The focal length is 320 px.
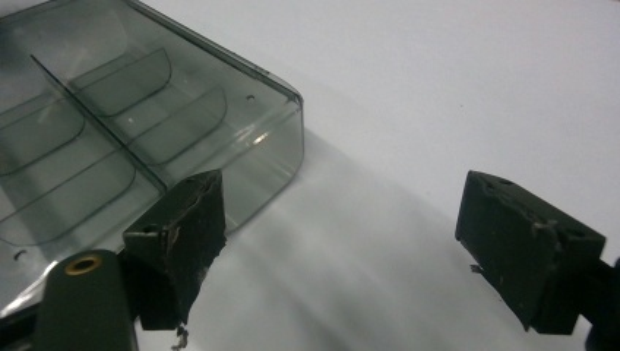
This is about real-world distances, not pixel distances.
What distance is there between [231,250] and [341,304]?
54 millimetres

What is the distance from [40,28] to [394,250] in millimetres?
248

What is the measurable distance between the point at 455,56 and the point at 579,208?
0.430 feet

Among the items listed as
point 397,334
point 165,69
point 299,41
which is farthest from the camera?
point 299,41

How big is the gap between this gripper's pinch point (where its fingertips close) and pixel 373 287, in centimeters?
4.7

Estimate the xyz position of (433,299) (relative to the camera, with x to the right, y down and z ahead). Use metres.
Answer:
(0.051, 0.050, 0.129)

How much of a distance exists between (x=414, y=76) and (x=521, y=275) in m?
0.171

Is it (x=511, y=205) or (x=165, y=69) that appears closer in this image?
(x=511, y=205)

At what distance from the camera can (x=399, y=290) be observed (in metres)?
0.132

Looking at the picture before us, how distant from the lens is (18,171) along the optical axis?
0.173 metres

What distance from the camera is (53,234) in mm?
150

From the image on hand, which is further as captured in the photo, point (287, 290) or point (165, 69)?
point (165, 69)

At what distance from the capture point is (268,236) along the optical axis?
5.83 inches

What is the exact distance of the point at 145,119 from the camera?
0.640 ft

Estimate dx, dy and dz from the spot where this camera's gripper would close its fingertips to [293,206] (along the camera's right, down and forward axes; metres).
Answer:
(-0.017, 0.007, 0.045)

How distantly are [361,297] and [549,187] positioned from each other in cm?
11.3

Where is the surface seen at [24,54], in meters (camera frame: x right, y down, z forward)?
(-0.183, -0.078, 0.203)

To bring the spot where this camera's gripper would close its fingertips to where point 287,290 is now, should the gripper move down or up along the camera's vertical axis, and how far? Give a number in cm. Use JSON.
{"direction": "down", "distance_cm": 4.0}

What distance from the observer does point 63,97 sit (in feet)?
0.686

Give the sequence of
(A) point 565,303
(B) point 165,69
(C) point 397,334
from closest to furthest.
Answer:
(A) point 565,303, (C) point 397,334, (B) point 165,69

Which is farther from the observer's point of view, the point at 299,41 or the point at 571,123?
the point at 299,41

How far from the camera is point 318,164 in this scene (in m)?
0.173

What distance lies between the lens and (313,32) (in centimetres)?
25.4

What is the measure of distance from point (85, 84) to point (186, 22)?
0.322 feet

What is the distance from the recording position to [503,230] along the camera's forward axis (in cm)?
7.8

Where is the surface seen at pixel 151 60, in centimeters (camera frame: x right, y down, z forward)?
(-10.3, -7.6, 20.7)

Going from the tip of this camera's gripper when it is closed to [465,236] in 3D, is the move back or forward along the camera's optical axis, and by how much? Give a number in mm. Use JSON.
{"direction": "back", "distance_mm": 19}
